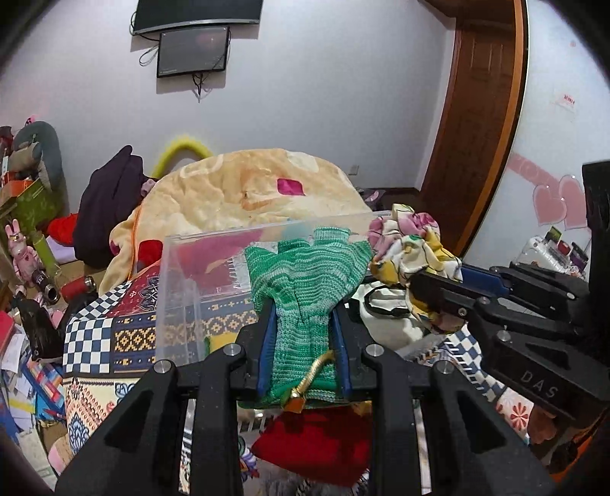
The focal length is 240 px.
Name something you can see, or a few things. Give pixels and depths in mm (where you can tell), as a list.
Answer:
- clear plastic box (183,290)
- patchwork bedspread (114,336): 175 mm
- rolled yellow blanket (248,187): 660 mm
- scarf (416,252): 130 mm
- green knitted pouch (305,282): 121 mm
- red cloth (317,446)

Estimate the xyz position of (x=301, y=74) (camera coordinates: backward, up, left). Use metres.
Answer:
(-1.186, 1.081, 0.026)

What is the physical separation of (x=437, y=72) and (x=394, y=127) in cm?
79.5

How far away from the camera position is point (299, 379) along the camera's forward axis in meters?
0.092

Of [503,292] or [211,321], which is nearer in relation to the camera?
[503,292]

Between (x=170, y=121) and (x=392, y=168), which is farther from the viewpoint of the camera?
(x=392, y=168)

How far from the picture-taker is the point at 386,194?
2116 mm

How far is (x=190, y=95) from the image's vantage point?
3.343 ft

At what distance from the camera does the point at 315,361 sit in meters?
0.095

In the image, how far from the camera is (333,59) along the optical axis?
117.8cm

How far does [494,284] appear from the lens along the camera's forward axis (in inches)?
4.26

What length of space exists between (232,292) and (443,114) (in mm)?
2378

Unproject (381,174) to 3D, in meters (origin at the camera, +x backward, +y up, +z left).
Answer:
(-1.977, 0.650, -0.690)

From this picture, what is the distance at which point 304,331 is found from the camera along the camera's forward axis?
105 mm

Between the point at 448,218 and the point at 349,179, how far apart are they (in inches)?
39.82

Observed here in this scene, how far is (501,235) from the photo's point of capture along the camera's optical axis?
0.962 m

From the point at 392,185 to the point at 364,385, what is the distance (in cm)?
231.1

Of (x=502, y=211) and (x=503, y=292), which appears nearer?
(x=503, y=292)
